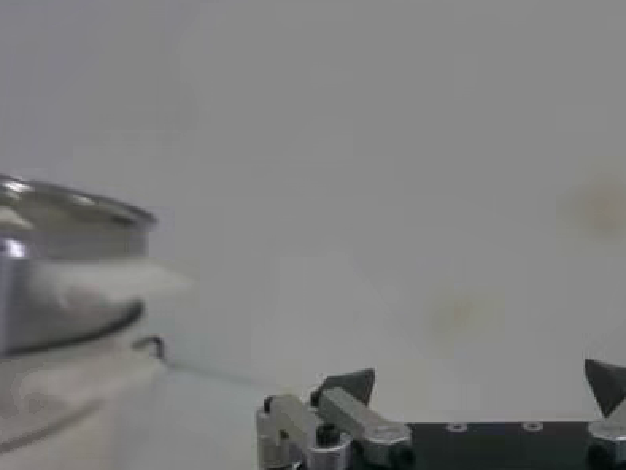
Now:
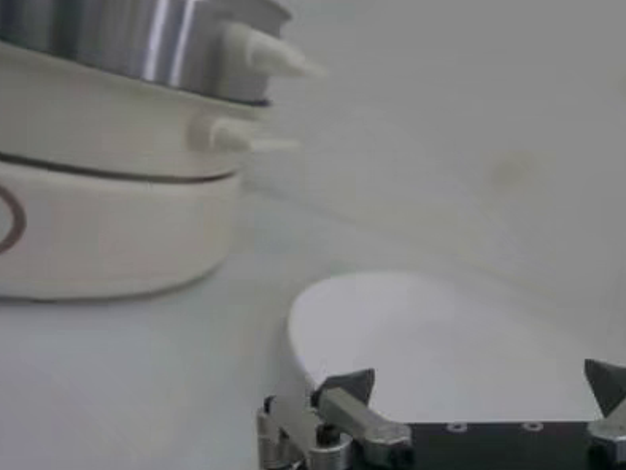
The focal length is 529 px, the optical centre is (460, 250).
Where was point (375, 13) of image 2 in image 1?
[295, 174]
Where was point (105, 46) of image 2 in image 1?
out of view
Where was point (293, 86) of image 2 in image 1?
[216, 257]
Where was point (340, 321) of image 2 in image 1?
out of view
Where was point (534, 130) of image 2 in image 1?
[476, 270]
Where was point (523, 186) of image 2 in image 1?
[472, 330]
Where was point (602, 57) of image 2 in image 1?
[536, 187]
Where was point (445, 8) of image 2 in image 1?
[366, 160]
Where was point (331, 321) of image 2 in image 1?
out of view
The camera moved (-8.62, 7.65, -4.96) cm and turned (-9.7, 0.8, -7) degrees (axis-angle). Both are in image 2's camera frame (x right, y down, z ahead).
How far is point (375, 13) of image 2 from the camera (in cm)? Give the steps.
Same point in image 1: (295, 174)
Lens distortion: small
Corrected for the turn = (295, 174) rotated by (9.7, -0.8, 7) degrees = (296, 58)
Disparity in x = 296 - 375 = -79 px
Pixels from centre = 296 - 460 = -164 px
Depth = (focal length × move right - pixels from centre × move ahead) / disparity = (529 × (-8.62) - (-164) × (-4.96)) / (-79) = (-4559.98 - 813.44) / (-79) = -5373.42 / (-79) = 68.0 cm
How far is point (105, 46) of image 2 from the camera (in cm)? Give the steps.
Same point in image 1: out of view, so can't triangulate
Depth by eye ≈ 28.2 cm
